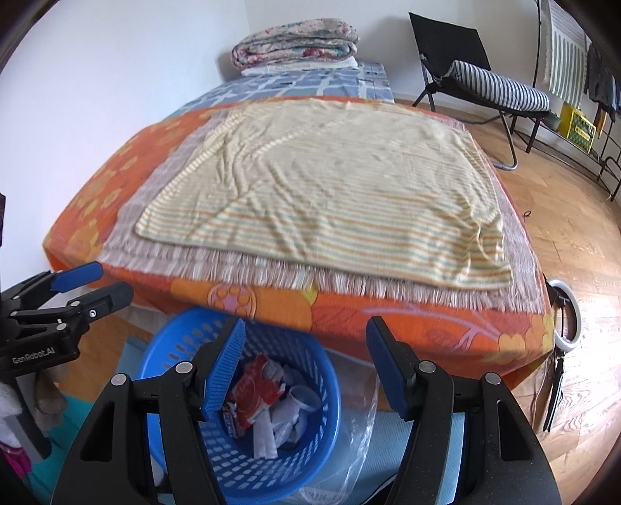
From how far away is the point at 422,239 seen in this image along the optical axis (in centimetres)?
23.5

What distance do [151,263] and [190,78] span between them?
124.4 cm

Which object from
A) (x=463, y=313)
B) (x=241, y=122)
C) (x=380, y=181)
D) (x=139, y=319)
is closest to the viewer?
(x=463, y=313)

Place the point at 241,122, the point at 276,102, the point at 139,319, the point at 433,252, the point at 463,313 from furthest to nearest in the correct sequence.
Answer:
the point at 139,319 → the point at 276,102 → the point at 241,122 → the point at 433,252 → the point at 463,313

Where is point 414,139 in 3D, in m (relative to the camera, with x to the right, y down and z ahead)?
(0.200, -0.217, 0.366)

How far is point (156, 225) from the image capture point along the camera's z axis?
28.9 centimetres

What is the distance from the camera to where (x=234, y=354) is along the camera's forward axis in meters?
0.096

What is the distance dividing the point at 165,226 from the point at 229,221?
102 mm

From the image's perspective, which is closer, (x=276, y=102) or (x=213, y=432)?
(x=213, y=432)

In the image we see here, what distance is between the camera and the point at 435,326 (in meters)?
0.190

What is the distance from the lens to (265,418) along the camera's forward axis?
34.8 cm

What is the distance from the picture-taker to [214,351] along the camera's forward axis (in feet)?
0.274

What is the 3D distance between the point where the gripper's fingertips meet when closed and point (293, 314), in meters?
0.082

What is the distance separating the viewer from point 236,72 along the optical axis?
1242 millimetres

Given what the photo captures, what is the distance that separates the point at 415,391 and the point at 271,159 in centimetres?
35.8

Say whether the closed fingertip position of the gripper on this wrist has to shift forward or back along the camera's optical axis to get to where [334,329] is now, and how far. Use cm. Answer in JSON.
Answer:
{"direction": "forward", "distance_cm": 7.0}

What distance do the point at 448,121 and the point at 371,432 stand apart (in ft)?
2.312

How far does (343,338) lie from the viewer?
0.201 m

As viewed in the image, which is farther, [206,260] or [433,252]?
[206,260]

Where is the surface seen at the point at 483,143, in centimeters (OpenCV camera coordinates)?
(104.7, -67.7, 100.0)

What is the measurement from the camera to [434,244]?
23.3 centimetres

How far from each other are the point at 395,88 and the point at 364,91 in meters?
1.134

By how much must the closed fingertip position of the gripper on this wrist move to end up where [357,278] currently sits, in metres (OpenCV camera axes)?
(0.048, -0.017, 0.095)

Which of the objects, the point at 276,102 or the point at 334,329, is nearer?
the point at 334,329

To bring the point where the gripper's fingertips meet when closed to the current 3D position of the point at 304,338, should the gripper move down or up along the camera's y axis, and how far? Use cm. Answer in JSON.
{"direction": "down", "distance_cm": 4.7}

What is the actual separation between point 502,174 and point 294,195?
1.159 m

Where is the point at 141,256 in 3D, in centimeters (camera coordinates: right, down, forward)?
(-22.2, -0.2, 26.8)
